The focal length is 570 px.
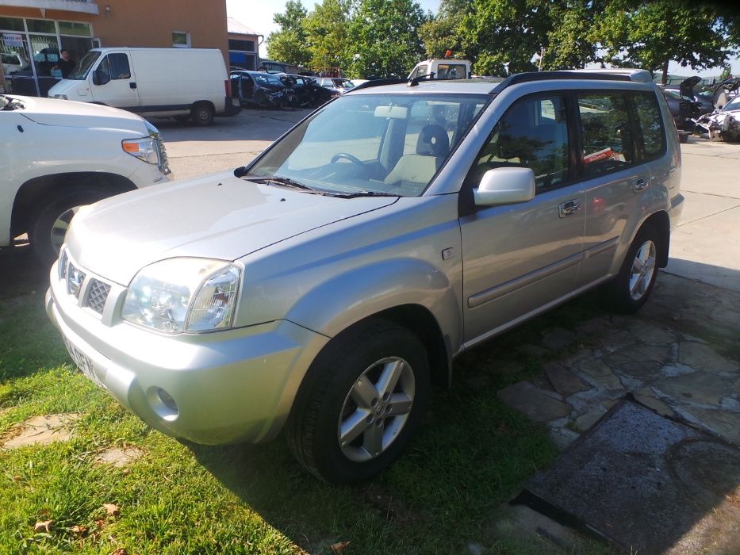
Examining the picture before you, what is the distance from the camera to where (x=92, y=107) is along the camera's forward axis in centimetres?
529

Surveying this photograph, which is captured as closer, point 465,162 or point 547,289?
point 465,162

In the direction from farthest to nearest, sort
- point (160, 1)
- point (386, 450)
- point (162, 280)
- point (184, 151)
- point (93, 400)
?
point (160, 1), point (184, 151), point (93, 400), point (386, 450), point (162, 280)

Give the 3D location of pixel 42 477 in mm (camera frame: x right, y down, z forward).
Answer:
(-1443, 882, 2527)

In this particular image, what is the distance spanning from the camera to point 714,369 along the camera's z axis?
12.0 feet

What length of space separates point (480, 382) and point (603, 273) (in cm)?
123

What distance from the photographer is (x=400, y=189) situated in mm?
2789

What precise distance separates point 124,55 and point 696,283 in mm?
15045

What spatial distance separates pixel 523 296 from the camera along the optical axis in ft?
10.5

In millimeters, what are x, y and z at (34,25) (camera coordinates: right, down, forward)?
(-11130, -8354, 19031)

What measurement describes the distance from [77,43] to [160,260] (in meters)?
21.5

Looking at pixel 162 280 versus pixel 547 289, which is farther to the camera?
pixel 547 289

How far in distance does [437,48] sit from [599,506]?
52.1 m

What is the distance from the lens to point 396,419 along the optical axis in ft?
8.66

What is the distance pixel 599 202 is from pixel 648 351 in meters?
1.13

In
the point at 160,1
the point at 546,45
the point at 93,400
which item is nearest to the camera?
the point at 93,400

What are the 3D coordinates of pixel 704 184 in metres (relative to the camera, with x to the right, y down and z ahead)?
(5.98, -1.67, 10.25)

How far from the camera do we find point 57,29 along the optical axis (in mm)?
19391

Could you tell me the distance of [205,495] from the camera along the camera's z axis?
2453mm

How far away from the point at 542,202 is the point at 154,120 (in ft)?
56.6

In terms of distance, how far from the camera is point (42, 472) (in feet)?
8.39

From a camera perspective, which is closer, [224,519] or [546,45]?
[224,519]

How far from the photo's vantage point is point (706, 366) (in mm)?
3707
